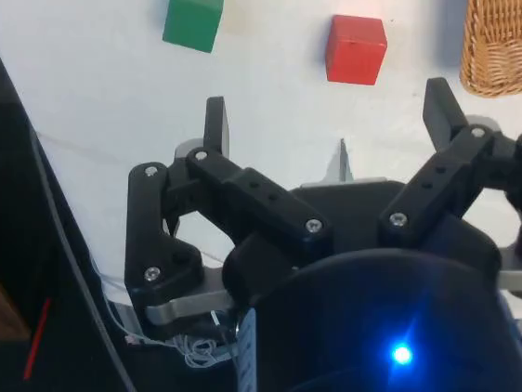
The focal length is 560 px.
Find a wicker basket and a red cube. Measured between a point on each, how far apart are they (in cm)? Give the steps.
Wicker basket: pixel (505, 21), depth ≈ 56.4 cm
Red cube: pixel (356, 49), depth ≈ 55.2 cm
Difference in the image plane ≈ 15.2 cm
Depth difference = 56.4 - 55.2 = 1.2 cm
Distance = √(difference in the image plane² + depth difference²) = √(15.2² + 1.2²) = 15.2 cm
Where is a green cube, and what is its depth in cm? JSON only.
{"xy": [194, 11], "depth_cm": 52.6}
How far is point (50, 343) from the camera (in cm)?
118.8
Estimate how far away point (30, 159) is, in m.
1.363
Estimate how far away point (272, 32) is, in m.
0.597
